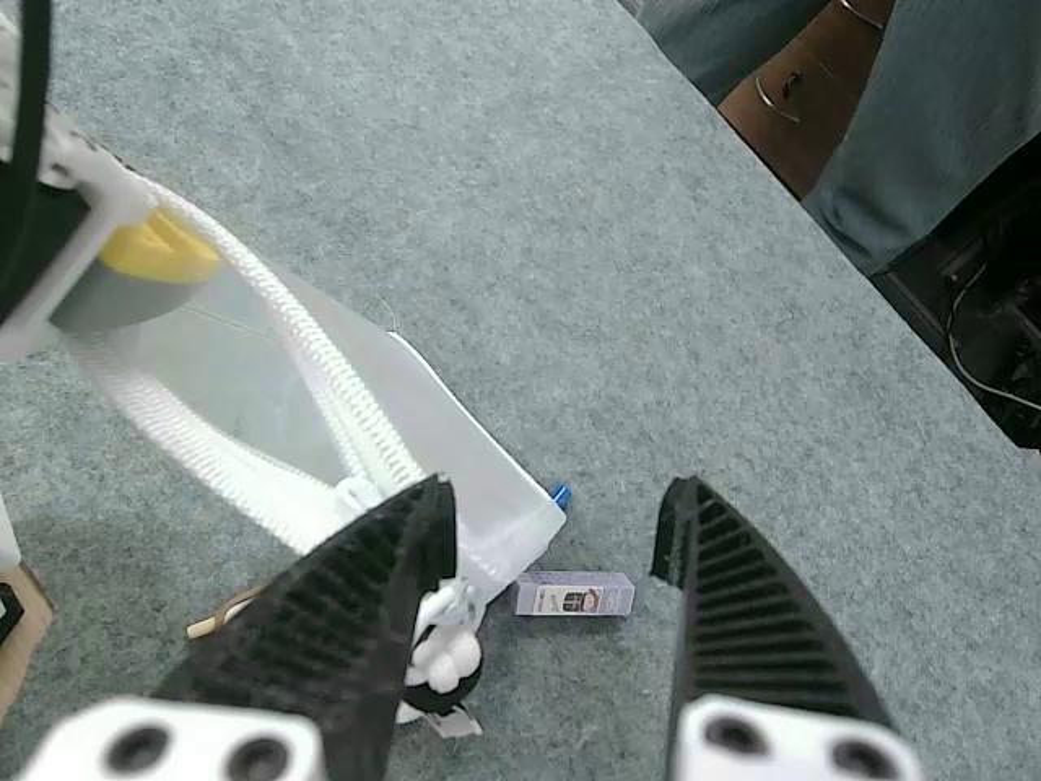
the small box - width = 2 centimetres.
